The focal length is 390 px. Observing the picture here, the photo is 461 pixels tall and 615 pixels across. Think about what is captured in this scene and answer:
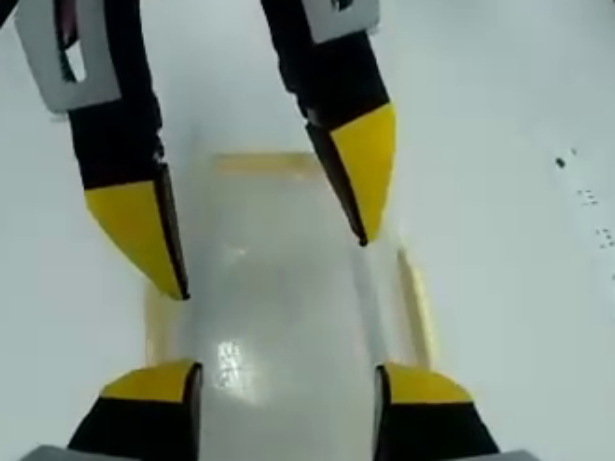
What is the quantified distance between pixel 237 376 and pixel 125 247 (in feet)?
0.418

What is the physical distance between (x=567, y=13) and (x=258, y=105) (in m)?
0.584

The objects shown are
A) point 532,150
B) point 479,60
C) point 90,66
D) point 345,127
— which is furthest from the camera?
point 479,60

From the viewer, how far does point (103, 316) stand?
0.697 feet

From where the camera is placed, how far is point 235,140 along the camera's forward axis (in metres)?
0.281

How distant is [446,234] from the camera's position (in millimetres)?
266

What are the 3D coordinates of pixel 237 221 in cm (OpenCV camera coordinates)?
(-4.5, -0.6, 25.3)

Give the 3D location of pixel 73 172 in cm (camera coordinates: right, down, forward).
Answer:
(-17.4, -3.8, 25.3)

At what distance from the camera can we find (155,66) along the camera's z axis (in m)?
0.311

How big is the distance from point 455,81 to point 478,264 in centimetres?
19.0

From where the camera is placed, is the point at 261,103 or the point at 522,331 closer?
the point at 522,331

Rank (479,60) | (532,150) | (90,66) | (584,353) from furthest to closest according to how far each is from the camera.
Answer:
1. (479,60)
2. (532,150)
3. (584,353)
4. (90,66)

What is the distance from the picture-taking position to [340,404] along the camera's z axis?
0.684 feet

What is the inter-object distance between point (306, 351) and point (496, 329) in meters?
0.127

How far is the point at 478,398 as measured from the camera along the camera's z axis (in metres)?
0.215

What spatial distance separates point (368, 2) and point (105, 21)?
71 mm

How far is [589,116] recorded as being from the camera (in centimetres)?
35.5

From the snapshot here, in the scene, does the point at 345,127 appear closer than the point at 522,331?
Yes

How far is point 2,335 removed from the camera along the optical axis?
0.631 feet

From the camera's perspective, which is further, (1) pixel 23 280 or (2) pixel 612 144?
(2) pixel 612 144

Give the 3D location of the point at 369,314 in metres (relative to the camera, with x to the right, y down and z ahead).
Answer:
(0.038, 0.052, 0.235)

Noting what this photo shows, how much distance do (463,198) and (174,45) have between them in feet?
0.952

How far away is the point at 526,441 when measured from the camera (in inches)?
7.96
